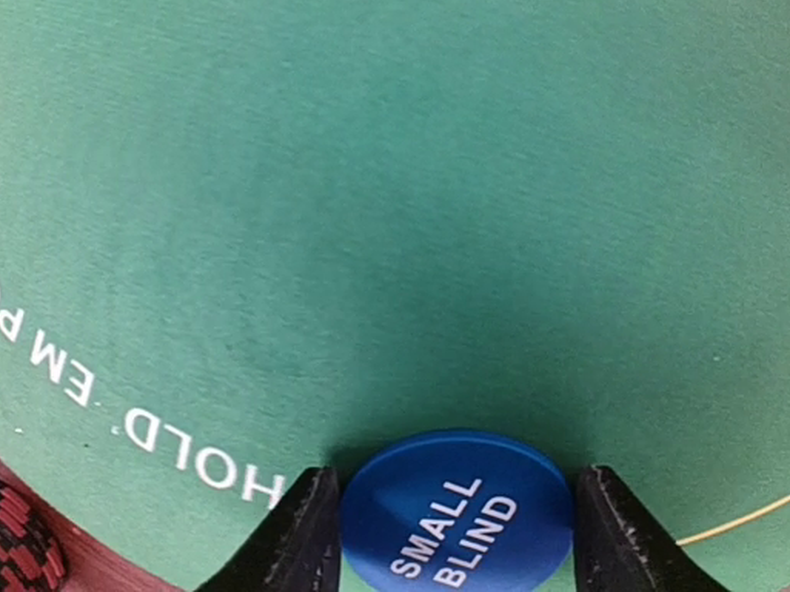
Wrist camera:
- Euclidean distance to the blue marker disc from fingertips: 0.6cm
